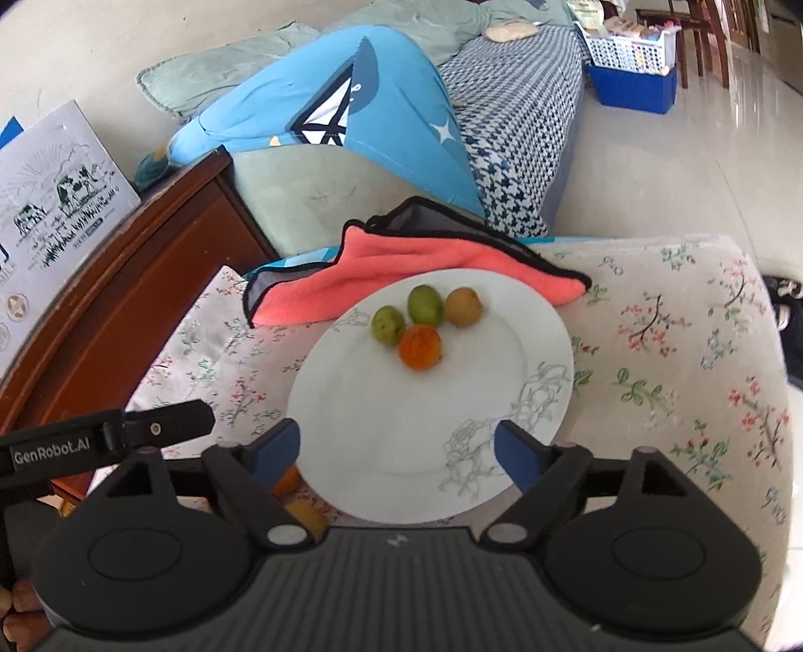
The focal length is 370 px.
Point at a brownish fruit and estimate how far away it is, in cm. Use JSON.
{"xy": [464, 306], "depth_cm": 26.1}
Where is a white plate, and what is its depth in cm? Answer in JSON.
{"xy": [397, 444], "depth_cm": 23.0}
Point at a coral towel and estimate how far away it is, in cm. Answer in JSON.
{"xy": [372, 261], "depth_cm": 33.2}
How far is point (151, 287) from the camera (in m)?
0.371
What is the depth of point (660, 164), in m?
0.846
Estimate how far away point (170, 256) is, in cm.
39.0
